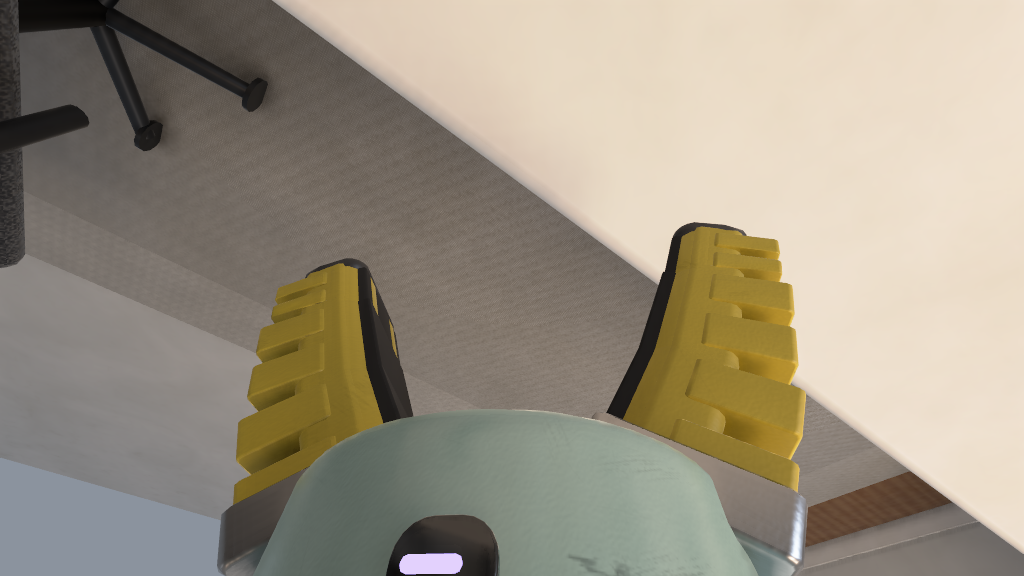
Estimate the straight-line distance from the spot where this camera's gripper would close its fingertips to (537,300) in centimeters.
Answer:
107.0

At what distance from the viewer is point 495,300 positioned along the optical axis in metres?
1.191

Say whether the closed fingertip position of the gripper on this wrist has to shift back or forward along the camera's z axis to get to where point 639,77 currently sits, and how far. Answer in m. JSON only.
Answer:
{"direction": "forward", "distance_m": 0.059}

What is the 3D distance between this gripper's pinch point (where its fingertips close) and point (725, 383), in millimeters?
65

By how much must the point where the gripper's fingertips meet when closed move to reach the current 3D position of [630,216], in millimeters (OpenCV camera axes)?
(63, -42, 100)

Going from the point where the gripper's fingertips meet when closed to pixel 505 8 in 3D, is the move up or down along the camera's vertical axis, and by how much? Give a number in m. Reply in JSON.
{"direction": "up", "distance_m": 0.118}

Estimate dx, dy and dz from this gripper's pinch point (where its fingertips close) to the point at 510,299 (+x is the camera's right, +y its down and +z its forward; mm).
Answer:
(-6, 32, 1068)

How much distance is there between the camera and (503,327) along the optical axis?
125.6 centimetres

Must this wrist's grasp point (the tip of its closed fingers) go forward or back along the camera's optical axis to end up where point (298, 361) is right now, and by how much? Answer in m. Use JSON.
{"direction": "back", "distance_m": 0.036}

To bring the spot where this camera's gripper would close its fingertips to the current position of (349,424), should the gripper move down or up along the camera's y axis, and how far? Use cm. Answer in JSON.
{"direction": "down", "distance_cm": 2.1}

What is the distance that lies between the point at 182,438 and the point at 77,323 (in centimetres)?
68.7

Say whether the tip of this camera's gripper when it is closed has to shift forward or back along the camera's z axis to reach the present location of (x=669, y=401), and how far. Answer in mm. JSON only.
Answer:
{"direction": "back", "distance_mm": 55}

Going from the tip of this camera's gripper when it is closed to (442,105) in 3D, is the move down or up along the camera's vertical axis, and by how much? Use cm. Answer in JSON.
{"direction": "up", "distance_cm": 8.9}

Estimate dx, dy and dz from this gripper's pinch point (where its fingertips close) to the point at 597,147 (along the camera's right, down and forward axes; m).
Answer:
(0.041, -0.072, 0.078)

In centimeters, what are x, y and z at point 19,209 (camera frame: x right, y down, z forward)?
(-64.5, -10.3, 51.8)

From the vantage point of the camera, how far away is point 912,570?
1.811 metres

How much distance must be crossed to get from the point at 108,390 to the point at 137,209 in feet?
3.283

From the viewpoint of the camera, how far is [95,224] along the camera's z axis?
1.084m

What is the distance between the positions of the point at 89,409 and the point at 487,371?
5.607 feet

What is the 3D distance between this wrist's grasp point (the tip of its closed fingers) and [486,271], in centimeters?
101.4
